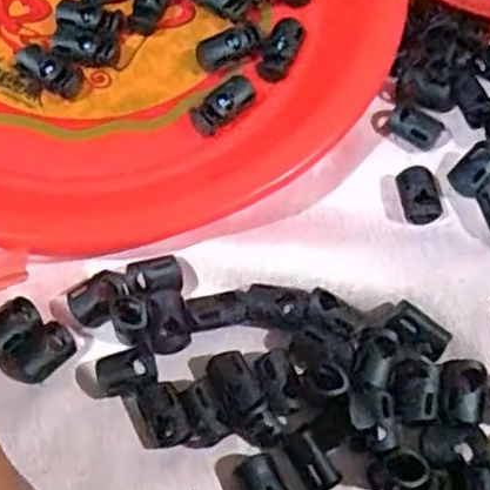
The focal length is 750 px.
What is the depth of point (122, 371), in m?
0.246
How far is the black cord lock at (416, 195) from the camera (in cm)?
27.8
